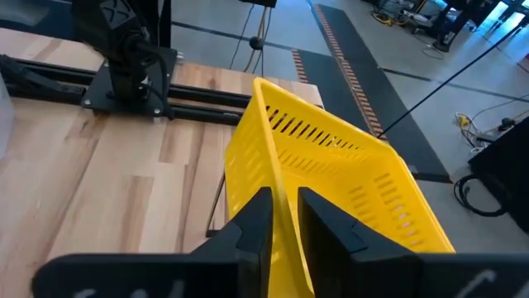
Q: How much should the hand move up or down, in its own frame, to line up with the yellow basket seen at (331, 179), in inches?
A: down by 2.3 inches
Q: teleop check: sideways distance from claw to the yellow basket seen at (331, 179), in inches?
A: right by 2.2 inches
